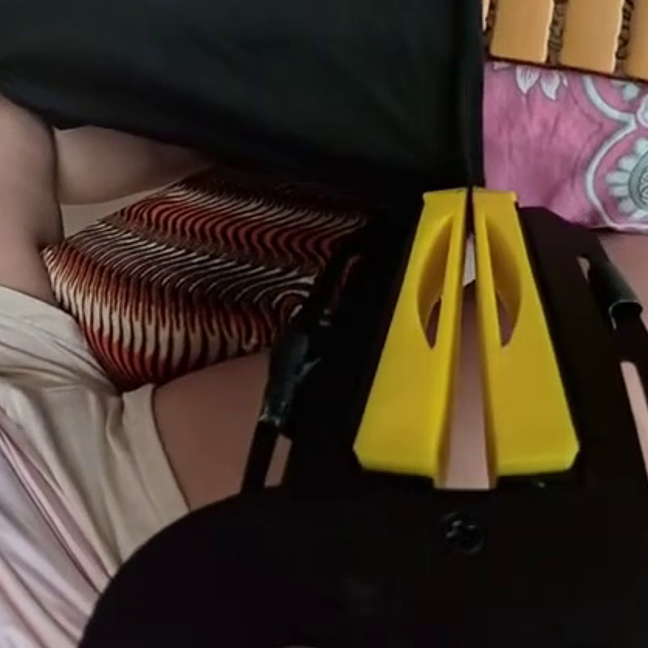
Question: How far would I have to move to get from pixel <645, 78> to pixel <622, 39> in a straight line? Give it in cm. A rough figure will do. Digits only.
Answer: 2

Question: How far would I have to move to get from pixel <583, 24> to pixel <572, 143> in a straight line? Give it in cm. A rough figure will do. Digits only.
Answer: 6

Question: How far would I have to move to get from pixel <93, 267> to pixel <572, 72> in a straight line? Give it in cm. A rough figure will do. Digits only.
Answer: 54

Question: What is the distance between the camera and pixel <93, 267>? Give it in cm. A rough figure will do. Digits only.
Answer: 52

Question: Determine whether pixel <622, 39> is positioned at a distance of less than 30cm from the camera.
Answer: Yes

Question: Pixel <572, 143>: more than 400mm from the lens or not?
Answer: No

